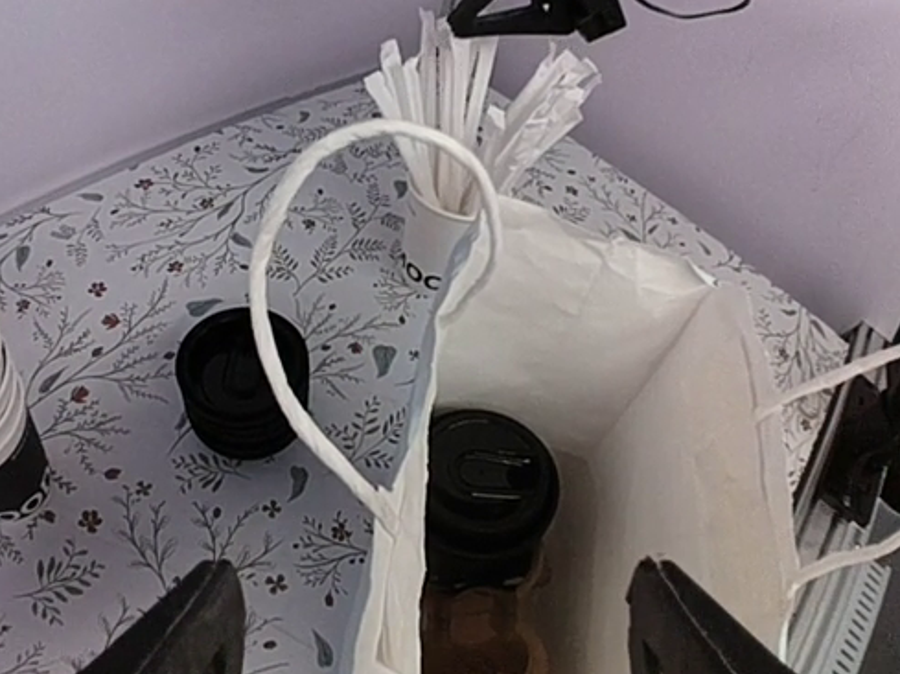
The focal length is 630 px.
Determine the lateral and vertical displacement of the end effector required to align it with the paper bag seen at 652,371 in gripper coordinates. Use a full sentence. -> The alignment correction needed for the paper bag seen at 652,371 in the end effector's frame is 11.1 centimeters right and 8.9 centimeters down.
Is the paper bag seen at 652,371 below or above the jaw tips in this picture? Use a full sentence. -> In the picture, the paper bag seen at 652,371 is above the jaw tips.
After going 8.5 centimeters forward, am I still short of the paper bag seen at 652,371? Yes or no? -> yes
